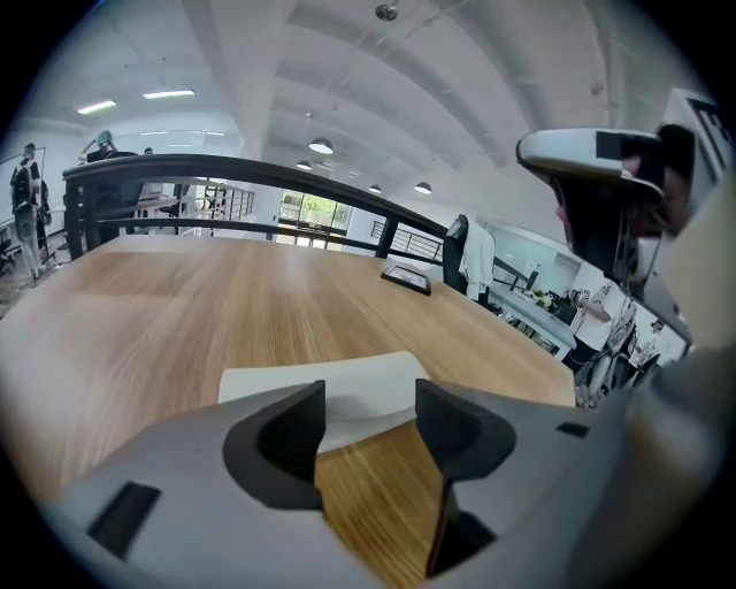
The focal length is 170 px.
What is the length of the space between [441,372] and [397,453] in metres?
0.124

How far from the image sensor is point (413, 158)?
4.472m

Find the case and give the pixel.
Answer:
[328, 389]

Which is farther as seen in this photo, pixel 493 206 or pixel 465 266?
pixel 493 206

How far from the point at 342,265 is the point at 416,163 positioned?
612.4 cm

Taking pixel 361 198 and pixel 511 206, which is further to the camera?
pixel 511 206

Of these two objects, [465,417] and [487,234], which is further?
[487,234]

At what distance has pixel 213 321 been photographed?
6.46 inches

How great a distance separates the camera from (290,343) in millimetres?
180

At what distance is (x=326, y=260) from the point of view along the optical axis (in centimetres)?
51.5

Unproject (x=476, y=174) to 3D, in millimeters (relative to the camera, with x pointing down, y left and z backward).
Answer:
(-3497, -3103, -3921)

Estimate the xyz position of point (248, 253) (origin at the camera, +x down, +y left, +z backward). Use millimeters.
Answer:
(-109, 313, -394)

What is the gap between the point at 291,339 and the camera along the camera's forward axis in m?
0.186

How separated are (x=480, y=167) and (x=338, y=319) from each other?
601.2 centimetres

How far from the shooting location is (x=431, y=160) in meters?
4.299

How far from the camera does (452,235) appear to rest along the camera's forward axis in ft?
2.846

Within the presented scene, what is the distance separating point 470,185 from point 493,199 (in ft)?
2.676

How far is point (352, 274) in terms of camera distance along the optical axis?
1.514 ft
